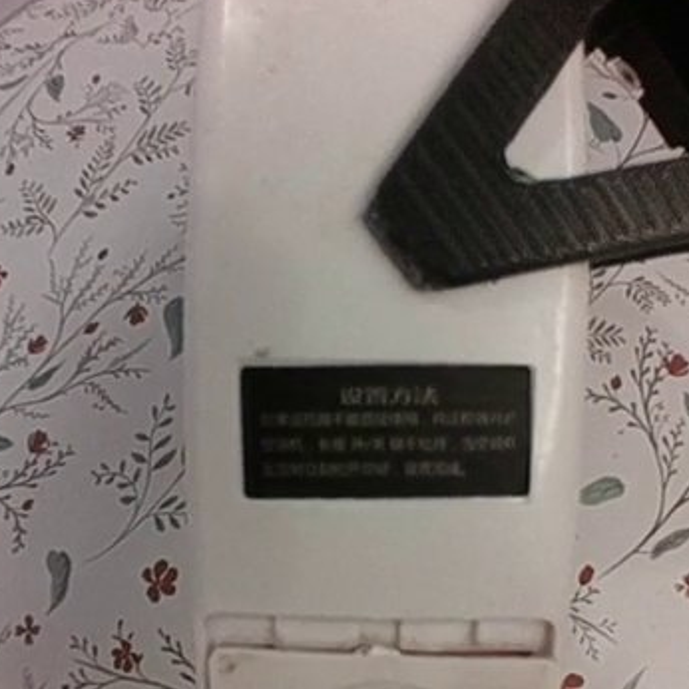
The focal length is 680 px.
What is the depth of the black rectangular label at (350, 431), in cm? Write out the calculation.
Physical size ≈ 3.5 cm
Edges: (244, 433), (530, 429)
Apparent size = √((530 − 244)² + (433 − 429)²) = 286 px
Depth = focal length × physical size ÷ apparent size = 680 × 3.5 ÷ 286 = 8.3 cm
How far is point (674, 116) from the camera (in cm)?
10.7
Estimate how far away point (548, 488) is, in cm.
8.3
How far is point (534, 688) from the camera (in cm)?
8.5
